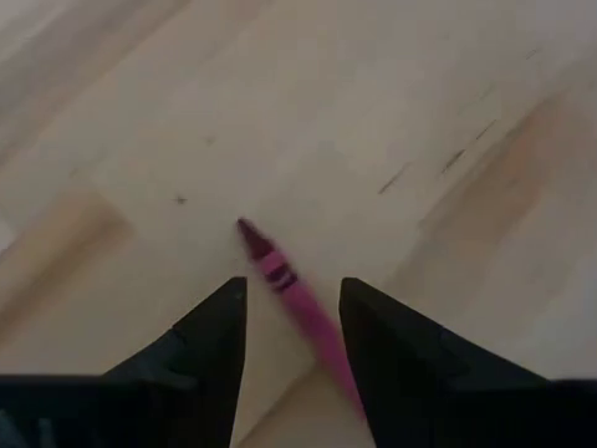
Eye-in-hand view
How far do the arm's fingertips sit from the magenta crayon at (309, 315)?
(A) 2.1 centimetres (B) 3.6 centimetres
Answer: A
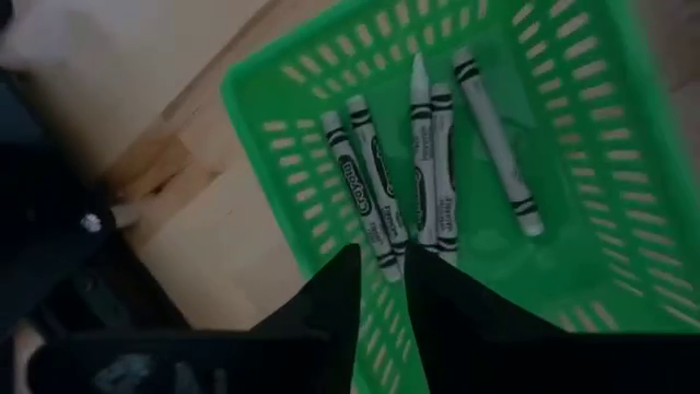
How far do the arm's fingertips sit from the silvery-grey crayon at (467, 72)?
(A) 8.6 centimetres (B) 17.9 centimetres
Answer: A
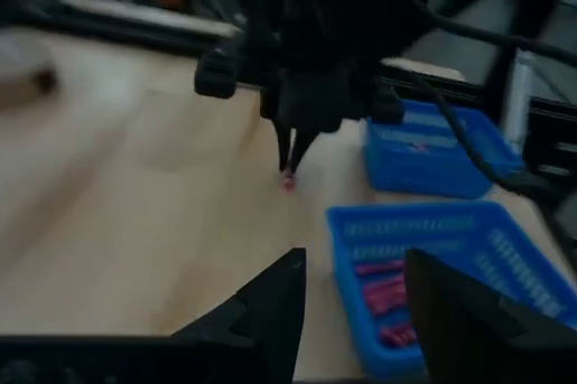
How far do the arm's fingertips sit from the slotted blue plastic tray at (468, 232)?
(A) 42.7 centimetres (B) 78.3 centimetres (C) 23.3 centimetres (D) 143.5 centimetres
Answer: C
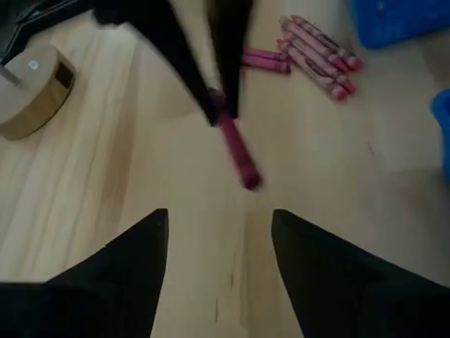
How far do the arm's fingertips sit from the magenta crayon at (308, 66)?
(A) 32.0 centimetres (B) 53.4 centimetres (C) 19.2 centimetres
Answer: C
